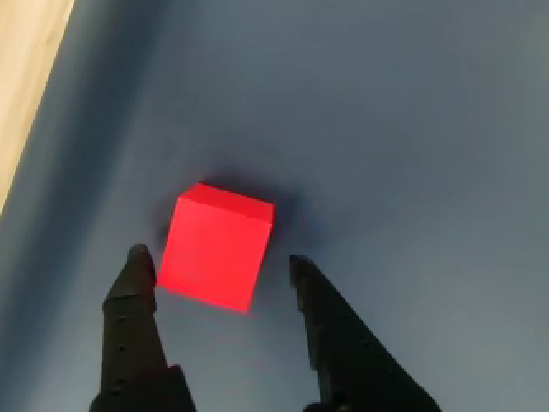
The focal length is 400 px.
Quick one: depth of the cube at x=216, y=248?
roughly 13 cm
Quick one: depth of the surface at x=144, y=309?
roughly 11 cm
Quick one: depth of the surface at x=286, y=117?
roughly 15 cm
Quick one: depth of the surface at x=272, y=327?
roughly 17 cm
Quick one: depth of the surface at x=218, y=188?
roughly 15 cm
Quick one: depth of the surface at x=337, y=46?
roughly 14 cm
